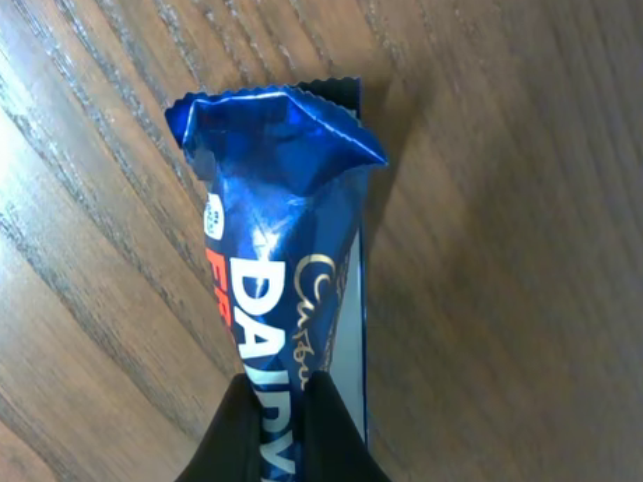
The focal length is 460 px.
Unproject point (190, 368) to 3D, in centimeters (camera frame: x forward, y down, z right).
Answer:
(10.4, 3.0, -3.1)

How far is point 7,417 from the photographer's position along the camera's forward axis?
0.10 meters

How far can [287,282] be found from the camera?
7.1 cm

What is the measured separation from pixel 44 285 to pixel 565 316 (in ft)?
0.41

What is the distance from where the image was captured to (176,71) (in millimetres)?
84

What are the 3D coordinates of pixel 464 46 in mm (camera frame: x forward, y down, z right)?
(96, -40, 29)

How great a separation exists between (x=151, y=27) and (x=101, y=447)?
0.316 ft

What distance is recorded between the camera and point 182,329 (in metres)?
0.10

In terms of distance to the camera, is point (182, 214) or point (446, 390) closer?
point (182, 214)

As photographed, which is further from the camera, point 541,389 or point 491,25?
point 541,389

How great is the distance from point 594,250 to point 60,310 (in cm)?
12.7

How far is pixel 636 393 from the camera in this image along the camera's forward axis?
0.14 meters

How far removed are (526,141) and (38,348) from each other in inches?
4.64

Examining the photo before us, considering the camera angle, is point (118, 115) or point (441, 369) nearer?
point (118, 115)

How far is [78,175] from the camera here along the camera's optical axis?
0.09 metres

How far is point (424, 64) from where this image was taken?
0.10 metres

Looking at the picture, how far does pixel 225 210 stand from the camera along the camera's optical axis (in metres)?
0.07

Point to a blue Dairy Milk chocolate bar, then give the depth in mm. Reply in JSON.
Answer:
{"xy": [278, 245], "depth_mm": 69}
